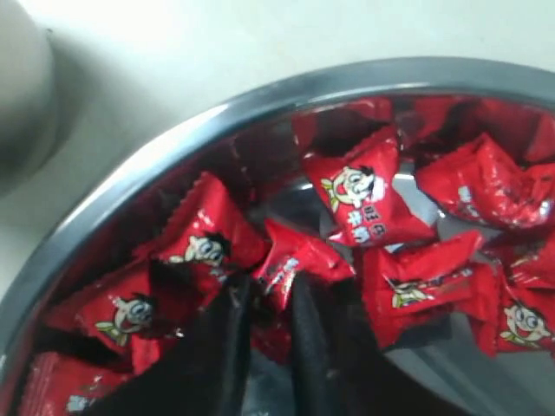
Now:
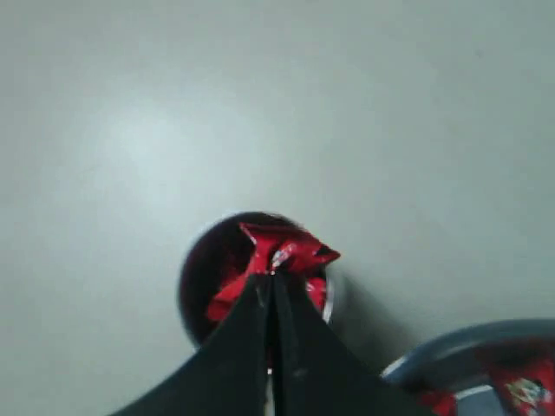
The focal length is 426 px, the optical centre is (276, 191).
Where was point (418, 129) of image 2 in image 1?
out of view
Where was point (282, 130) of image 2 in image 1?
out of view
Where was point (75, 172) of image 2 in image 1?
out of view
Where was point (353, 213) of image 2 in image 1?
out of view
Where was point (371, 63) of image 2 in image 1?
out of view
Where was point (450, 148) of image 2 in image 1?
out of view
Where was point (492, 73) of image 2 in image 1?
out of view
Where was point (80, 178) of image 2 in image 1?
out of view
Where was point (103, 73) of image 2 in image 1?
out of view
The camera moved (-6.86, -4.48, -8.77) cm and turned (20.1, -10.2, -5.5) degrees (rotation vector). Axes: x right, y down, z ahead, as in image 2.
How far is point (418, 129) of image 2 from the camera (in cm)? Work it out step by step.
Same point in image 1: out of view, so can't triangulate
Estimated depth ≈ 27.2 cm
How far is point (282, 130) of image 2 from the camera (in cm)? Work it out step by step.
Same point in image 1: out of view, so can't triangulate
Estimated depth ≈ 29.2 cm
